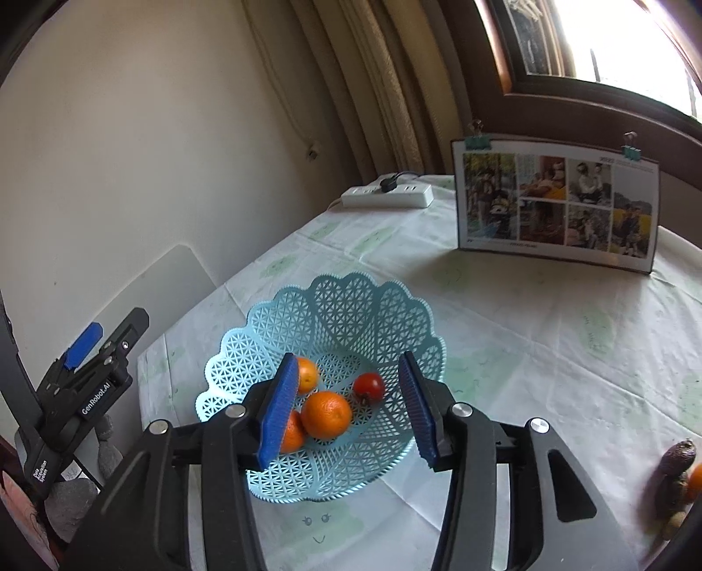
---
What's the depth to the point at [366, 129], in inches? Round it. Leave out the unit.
29
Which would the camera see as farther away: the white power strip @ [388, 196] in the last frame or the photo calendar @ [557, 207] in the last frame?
white power strip
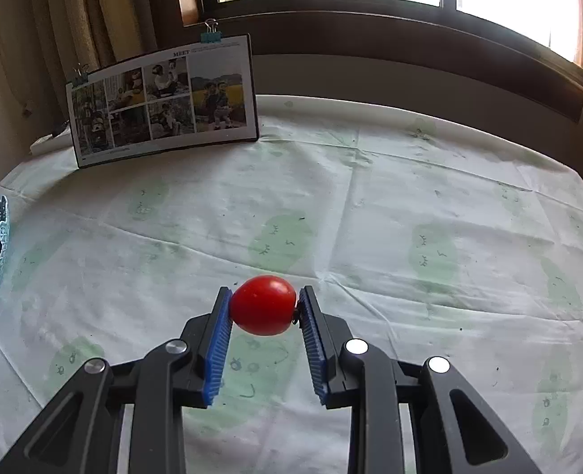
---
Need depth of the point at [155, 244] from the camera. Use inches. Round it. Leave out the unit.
8
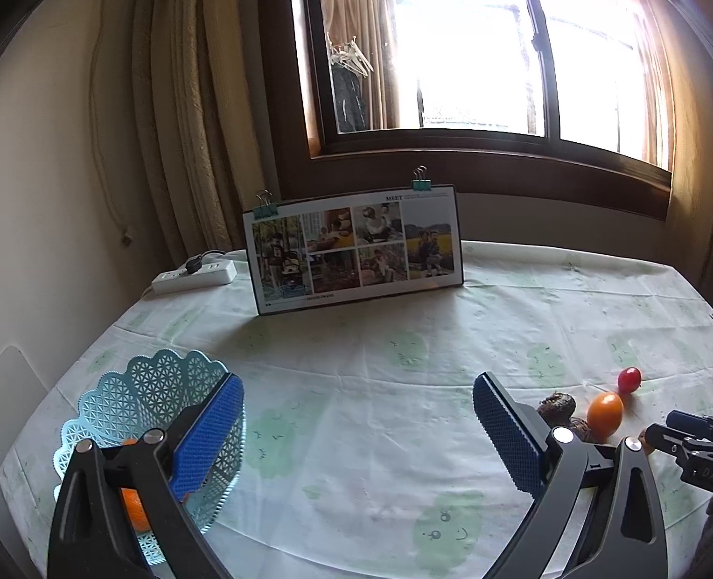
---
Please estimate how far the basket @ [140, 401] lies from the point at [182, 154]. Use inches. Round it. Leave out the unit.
28
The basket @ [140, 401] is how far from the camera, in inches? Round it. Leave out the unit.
9
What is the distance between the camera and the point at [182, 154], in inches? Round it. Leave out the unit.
25
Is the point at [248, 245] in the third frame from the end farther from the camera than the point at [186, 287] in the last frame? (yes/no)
Yes.
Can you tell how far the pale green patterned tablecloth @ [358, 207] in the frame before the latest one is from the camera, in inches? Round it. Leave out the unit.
9
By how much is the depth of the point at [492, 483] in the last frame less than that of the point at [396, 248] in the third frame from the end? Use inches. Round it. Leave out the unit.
9
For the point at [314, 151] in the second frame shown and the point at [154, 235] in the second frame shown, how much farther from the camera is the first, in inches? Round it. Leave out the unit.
3
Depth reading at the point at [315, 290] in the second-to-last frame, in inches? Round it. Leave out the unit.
7
